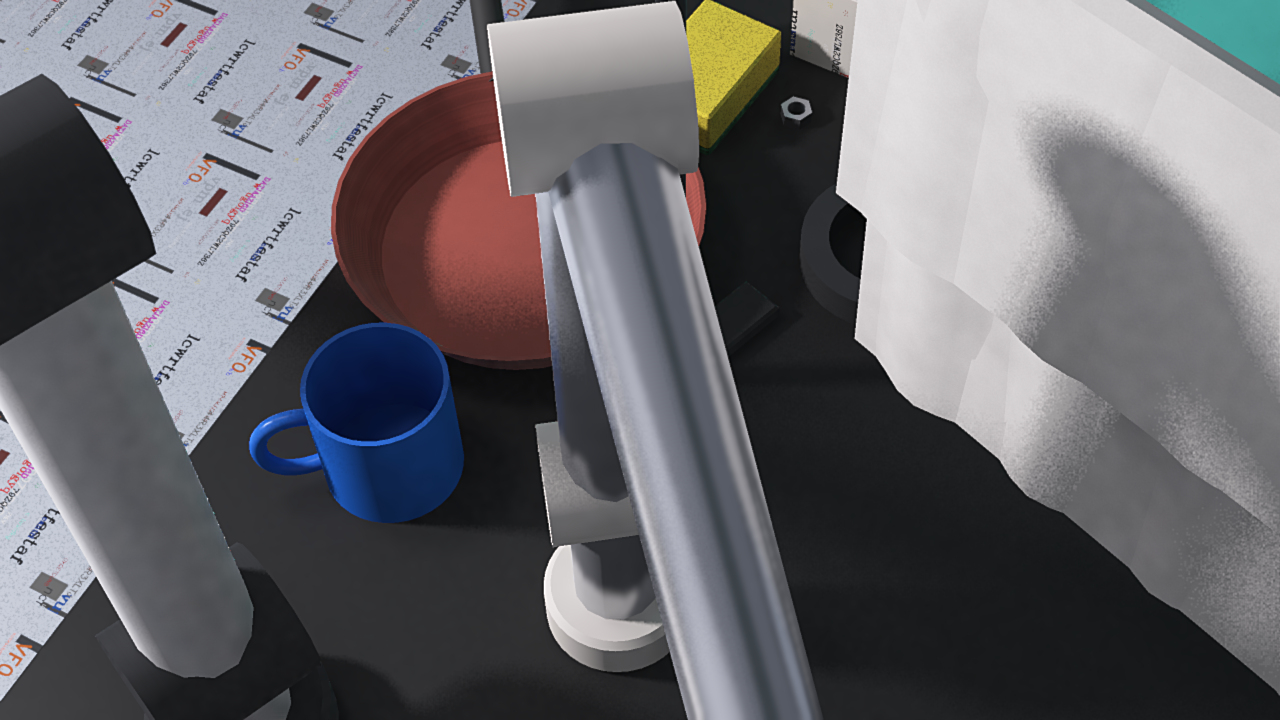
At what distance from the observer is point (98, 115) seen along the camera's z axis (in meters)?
2.133

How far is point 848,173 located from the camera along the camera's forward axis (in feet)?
2.720

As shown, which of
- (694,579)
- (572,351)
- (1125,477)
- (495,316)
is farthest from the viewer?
(495,316)

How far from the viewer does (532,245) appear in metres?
1.197

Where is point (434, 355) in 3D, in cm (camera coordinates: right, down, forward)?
(-11.9, -0.3, 105.5)

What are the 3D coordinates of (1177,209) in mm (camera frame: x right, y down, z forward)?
(199, -56, 673)

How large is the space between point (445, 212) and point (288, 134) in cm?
95.2

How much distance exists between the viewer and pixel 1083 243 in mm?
725

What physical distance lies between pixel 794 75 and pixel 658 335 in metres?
0.680

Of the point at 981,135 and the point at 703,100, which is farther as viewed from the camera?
the point at 703,100

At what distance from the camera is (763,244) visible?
119.9cm

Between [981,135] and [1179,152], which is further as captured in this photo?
[981,135]

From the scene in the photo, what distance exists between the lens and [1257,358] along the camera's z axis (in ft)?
2.255

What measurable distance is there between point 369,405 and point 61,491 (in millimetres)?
379

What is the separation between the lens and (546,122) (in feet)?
2.076

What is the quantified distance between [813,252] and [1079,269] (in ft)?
1.425

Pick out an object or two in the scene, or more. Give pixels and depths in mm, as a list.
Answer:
- nut (796,107): 1261 mm

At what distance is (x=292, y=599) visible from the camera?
105.7cm
